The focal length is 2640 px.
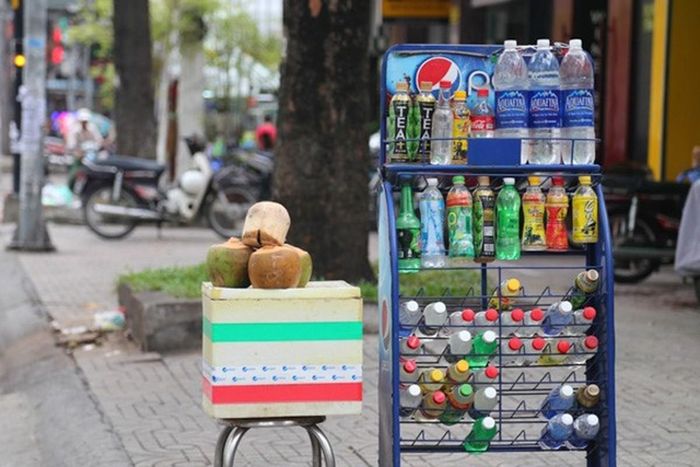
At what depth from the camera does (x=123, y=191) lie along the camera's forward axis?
33.9 meters

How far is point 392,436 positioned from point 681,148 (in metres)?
21.2

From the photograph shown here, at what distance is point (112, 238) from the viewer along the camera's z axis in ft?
111

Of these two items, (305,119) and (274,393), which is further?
(305,119)

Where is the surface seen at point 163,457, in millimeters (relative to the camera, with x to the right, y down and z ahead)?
(-854, 1025, 12078)

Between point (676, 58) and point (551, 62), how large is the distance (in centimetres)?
2083

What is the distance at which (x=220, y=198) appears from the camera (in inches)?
1384

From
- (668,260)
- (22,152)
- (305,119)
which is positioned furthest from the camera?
(22,152)

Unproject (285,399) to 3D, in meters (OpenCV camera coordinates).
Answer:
(-0.22, 0.57, 9.13)

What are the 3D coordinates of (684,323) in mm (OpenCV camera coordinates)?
(2545, 685, 20078)

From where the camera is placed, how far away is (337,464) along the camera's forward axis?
38.0 feet

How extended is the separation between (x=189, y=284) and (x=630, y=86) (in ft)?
48.8

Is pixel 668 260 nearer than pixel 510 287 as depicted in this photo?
No

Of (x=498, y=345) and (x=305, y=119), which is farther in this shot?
(x=305, y=119)

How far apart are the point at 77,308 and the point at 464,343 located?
12.7m

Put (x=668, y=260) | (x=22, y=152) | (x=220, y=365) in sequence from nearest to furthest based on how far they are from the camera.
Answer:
(x=220, y=365) → (x=668, y=260) → (x=22, y=152)

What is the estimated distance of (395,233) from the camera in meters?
9.09

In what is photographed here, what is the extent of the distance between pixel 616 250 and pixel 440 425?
45.6ft

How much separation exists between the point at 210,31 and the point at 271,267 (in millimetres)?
55749

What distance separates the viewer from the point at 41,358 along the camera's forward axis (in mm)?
18234

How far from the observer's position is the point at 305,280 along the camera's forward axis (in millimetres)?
9633

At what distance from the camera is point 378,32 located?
49.7 metres

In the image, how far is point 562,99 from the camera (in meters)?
9.37
